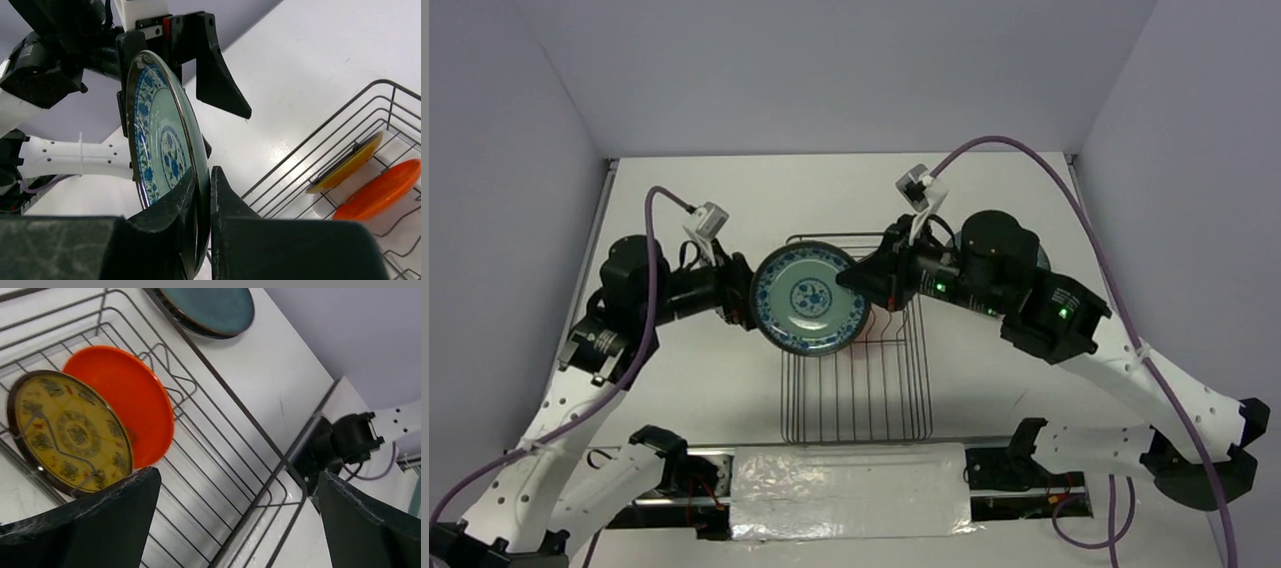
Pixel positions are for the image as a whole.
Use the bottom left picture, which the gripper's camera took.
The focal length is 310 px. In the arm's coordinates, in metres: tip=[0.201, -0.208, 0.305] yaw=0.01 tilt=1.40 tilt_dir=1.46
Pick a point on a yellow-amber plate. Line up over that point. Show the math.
Yellow-amber plate: at (67, 431)
Going straight down, the gripper lands at: (102, 546)
Offset right in the image ≈ -0.072 m
Offset up in the image ≈ 0.103 m
Image right, in the arm's axes = (cos(yaw), sin(yaw)) = (cos(0.01), sin(0.01)) = (1.000, 0.010)
Image up, in the arm's axes = (-sin(yaw), cos(yaw)) = (-0.010, 1.000)
Move = offset right · image right + offset up · image up = -0.072 · (1.000, 0.010) + 0.103 · (-0.010, 1.000) = (-0.073, 0.102) m
Goal = tip + move = (0.201, -0.208) + (-0.073, 0.102) = (0.128, -0.106) m
Length of the move = √((-0.073)² + 0.102²) = 0.125 m
Lined up before the move (within 0.02 m)? 0.125 ≥ 0.02, so no
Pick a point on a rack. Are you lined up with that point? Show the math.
Rack: at (233, 486)
Going straight down, the gripper lands at: (102, 546)
Offset right in the image ≈ 0.182 m
Offset up in the image ≈ 0.113 m
Image right, in the arm's axes = (cos(yaw), sin(yaw)) = (cos(0.01), sin(0.01)) = (1.000, 0.010)
Image up, in the arm's axes = (-sin(yaw), cos(yaw)) = (-0.010, 1.000)
Move = offset right · image right + offset up · image up = 0.182 · (1.000, 0.010) + 0.113 · (-0.010, 1.000) = (0.181, 0.115) m
Goal = tip + move = (0.201, -0.208) + (0.181, 0.115) = (0.382, -0.093) m
Length of the move = √(0.181² + 0.115²) = 0.214 m
Lined up (within 0.02 m)? 0.214 ≥ 0.02, so no
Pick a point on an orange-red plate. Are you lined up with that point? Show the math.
Orange-red plate: at (125, 402)
Going straight down, the gripper lands at: (102, 546)
Offset right in the image ≈ -0.026 m (as if seen from straight overhead; perspective puts the point's pixel right of the landing spot)
Offset up in the image ≈ 0.148 m
Image right, in the arm's axes = (cos(yaw), sin(yaw)) = (cos(0.01), sin(0.01)) = (1.000, 0.010)
Image up, in the arm's axes = (-sin(yaw), cos(yaw)) = (-0.010, 1.000)
Move = offset right · image right + offset up · image up = -0.026 · (1.000, 0.010) + 0.148 · (-0.010, 1.000) = (-0.027, 0.148) m
Goal = tip + move = (0.201, -0.208) + (-0.027, 0.148) = (0.174, -0.060) m
Length of the move = √((-0.027)² + 0.148²) = 0.150 m
Lined up (within 0.02 m)? 0.150 ≥ 0.02, so no
